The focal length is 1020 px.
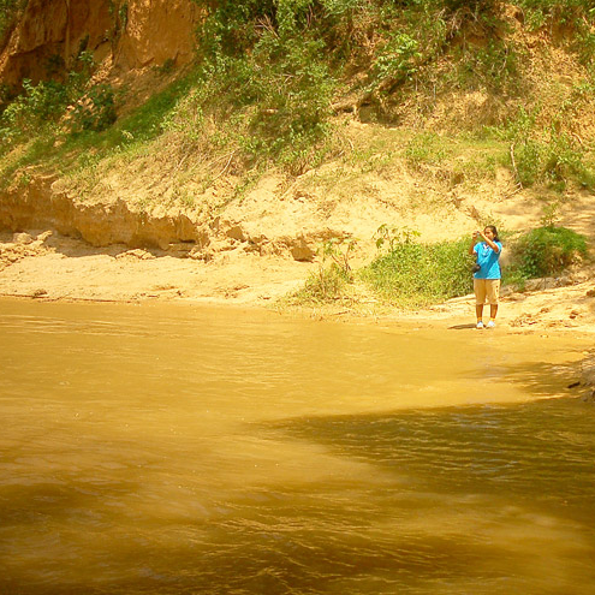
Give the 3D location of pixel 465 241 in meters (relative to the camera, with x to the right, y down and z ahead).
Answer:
(2.73, -0.92, 16.43)

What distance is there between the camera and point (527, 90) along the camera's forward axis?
64.4 feet

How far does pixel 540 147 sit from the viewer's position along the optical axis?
18123 mm

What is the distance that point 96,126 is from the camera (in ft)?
75.8

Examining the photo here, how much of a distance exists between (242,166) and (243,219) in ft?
5.56

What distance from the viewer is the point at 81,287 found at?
18.7 meters

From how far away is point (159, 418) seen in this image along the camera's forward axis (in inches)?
319

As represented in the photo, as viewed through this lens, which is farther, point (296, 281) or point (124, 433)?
point (296, 281)

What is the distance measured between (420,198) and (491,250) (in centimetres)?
450

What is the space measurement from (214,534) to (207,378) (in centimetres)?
480

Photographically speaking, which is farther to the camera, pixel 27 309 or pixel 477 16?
pixel 477 16

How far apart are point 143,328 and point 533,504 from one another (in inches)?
340

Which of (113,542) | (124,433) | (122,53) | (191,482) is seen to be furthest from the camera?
(122,53)

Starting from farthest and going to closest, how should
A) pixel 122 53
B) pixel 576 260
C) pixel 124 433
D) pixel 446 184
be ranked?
pixel 122 53 → pixel 446 184 → pixel 576 260 → pixel 124 433

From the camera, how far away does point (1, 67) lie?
28.4 meters

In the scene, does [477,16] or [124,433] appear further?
[477,16]

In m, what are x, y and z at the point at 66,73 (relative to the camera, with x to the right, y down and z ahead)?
(-5.81, -5.64, 25.90)

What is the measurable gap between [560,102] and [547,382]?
36.0 feet

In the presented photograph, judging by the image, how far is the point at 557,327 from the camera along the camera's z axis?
13313mm

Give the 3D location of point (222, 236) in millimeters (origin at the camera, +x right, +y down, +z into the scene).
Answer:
(-1352, -1117, 18620)

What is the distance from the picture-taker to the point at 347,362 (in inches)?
433

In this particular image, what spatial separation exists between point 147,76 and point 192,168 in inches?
169

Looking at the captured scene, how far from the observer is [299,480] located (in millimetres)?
6262
